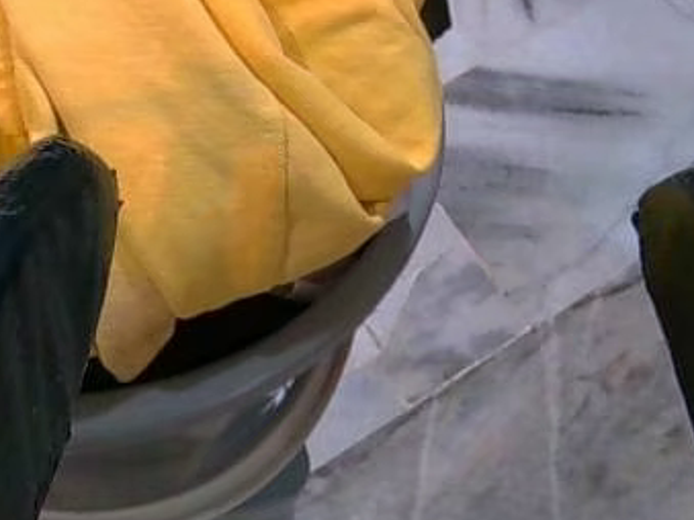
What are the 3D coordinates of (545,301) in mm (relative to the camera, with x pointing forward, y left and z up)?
(1037, -243, -51)

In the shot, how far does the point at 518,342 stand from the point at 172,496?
2.308 feet

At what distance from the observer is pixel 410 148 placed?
0.810ft

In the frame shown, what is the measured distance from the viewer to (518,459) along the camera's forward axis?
0.935m

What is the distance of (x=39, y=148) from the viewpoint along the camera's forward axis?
0.293 ft

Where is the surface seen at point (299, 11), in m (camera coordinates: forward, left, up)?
(0.259, 0.015, 0.079)

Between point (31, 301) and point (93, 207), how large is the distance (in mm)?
20

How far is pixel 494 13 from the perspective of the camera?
1282 mm

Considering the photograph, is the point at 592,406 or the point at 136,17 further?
the point at 592,406

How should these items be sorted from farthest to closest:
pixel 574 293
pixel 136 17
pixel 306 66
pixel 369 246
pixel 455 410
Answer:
pixel 574 293 > pixel 455 410 > pixel 369 246 > pixel 306 66 > pixel 136 17

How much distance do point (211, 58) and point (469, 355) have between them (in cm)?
79.4

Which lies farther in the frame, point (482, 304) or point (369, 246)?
point (482, 304)

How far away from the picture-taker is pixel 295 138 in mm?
234

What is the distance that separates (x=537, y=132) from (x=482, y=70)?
0.126 metres

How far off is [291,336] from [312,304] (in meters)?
0.015

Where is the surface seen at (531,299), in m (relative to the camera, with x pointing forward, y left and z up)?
(1.035, -0.225, -0.049)

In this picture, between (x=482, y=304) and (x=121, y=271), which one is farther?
(x=482, y=304)

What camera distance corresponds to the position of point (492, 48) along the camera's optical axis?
1.242 m

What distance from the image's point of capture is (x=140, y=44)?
22.8 centimetres

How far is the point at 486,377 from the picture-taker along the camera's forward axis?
3.197 feet

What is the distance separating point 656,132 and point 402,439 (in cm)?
62.1

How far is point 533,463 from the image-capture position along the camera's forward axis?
93.5 cm

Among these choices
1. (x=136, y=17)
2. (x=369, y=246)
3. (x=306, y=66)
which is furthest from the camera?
(x=369, y=246)
